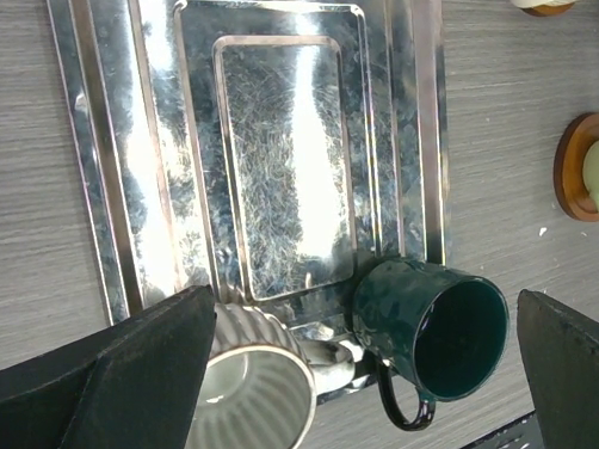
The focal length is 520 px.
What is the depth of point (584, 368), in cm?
10.2
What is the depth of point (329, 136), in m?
0.371
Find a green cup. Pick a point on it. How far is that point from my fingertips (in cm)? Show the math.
Where the fingertips would meet: pixel (363, 294), depth ≈ 14.9 cm
Green cup: pixel (412, 294), depth ≈ 34.9 cm
Forward = object depth - fingertip depth = 34.9 - 14.9 = 20.0 cm
Right of the fingertips ≈ 3.0 cm
Down from the fingertips ≈ 2.4 cm
Distance = √(forward² + right² + down²) = √(20.0² + 3.0² + 2.4²) = 20.4 cm
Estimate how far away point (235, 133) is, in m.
0.335
